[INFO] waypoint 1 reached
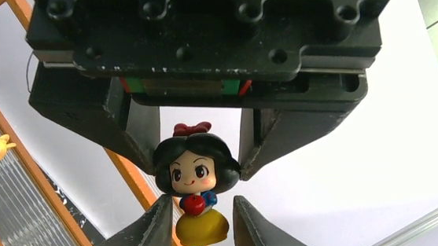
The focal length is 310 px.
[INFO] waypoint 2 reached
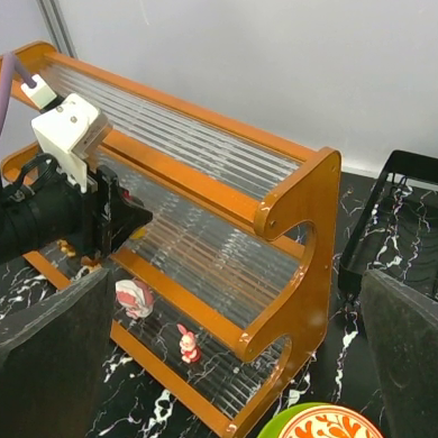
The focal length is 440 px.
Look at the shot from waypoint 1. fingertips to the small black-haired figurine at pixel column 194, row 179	1.9 cm
